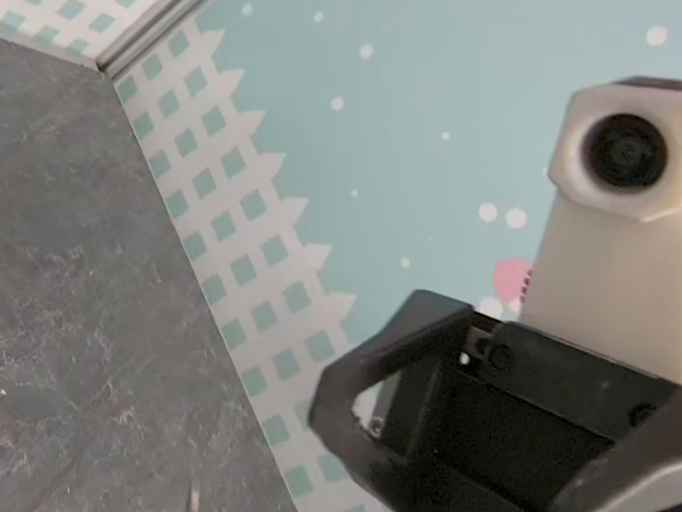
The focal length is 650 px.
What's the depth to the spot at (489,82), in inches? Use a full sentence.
In camera coordinates, the spot at (489,82) has a depth of 28.8 inches.
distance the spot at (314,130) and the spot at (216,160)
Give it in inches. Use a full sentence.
The 3D distance between the spot at (314,130) and the spot at (216,160) comes to 5.4 inches.
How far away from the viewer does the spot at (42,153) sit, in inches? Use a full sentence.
From the look of it, the spot at (42,153) is 24.4 inches from the camera.
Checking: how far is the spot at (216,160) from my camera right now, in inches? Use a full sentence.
Relative to the camera, the spot at (216,160) sits at a depth of 32.7 inches.
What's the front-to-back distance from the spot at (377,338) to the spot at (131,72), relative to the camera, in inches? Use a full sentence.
The depth offset of the spot at (131,72) relative to the spot at (377,338) is 26.7 inches.
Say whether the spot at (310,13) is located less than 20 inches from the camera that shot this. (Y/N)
N
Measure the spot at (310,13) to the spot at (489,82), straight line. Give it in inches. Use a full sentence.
Between the spot at (310,13) and the spot at (489,82), the distance is 8.7 inches.
